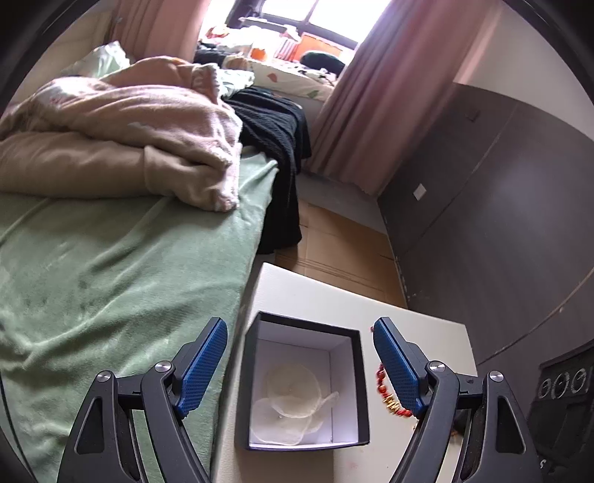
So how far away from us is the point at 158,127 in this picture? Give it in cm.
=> 26.3 cm
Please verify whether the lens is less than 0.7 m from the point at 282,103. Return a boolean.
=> false
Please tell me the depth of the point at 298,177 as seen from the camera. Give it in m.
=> 1.447 m
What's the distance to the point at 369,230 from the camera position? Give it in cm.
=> 135.0 cm
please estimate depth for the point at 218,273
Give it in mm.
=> 266 mm
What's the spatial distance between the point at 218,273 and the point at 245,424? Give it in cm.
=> 18.2 cm
